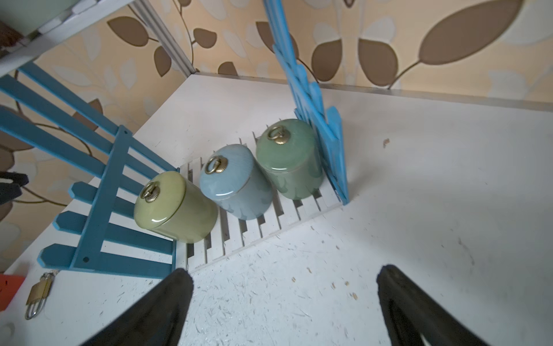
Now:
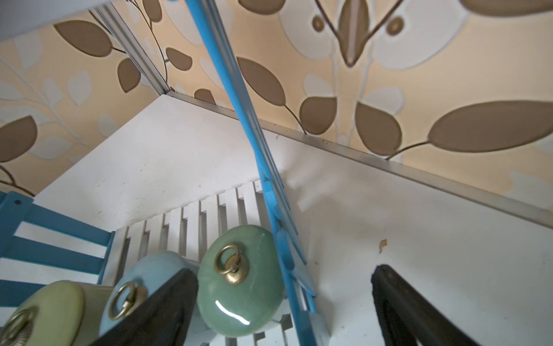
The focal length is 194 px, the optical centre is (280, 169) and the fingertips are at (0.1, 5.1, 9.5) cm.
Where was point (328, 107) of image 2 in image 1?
[335, 50]
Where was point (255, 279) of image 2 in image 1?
[295, 139]
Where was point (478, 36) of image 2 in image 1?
out of view
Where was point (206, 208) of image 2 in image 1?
[246, 142]
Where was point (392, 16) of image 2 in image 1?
out of view
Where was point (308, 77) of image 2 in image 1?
[317, 26]
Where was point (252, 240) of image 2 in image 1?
[287, 123]
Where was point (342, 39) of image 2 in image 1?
out of view
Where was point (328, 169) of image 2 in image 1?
[339, 102]
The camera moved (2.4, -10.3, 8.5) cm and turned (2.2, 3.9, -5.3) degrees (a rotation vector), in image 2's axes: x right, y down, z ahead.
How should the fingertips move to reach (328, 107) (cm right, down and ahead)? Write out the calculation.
Match in image 1: (335, 50)
Lens distortion: small, but non-square pixels can throw off triangulation
Depth by eye ≈ 31.2 cm
Right of the camera ≈ 7.6 cm
Down from the camera ≈ -9.2 cm
From the fingertips = (right, down, depth) - fingertips = (7.6, -9.2, 31.2) - (0.1, 5.1, 9.5) = (7.5, -14.3, 21.7) cm
Between the fingers? no
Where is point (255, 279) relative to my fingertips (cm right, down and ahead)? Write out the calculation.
Match in image 1: (295, 139)
Lens distortion: small, but non-square pixels can throw off triangulation
Depth by eye ≈ 15.6 cm
Right of the camera ≈ -2.1 cm
Down from the camera ≈ 8.3 cm
From the fingertips = (right, down, depth) - fingertips = (-2.1, 8.3, 15.6) - (0.1, 5.1, 9.5) = (-2.2, 3.2, 6.1) cm
Between the fingers? no
